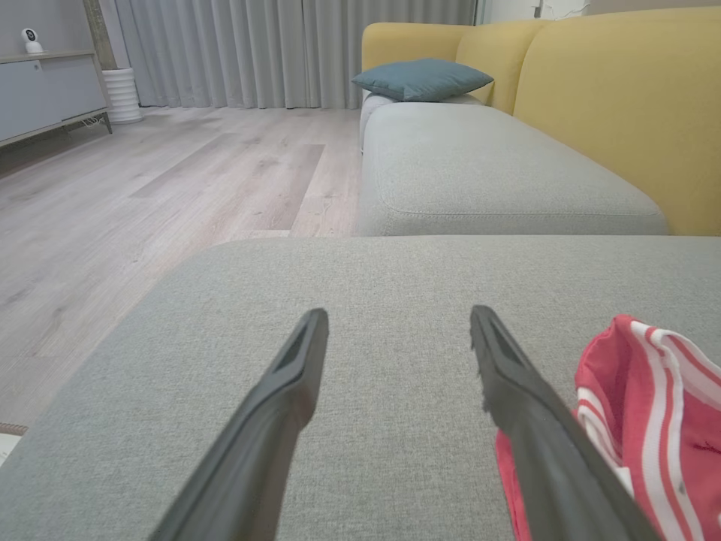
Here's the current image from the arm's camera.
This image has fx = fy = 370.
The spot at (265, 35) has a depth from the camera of 326 cm.
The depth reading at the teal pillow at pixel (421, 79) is 155 cm.
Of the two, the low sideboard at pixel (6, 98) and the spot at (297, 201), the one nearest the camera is the spot at (297, 201).
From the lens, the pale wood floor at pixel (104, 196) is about 163 cm away.
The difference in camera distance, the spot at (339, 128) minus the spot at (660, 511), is 264 cm.
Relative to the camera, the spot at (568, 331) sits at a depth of 28 cm.
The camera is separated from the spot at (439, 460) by 20 cm.
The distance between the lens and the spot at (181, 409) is 25 cm.
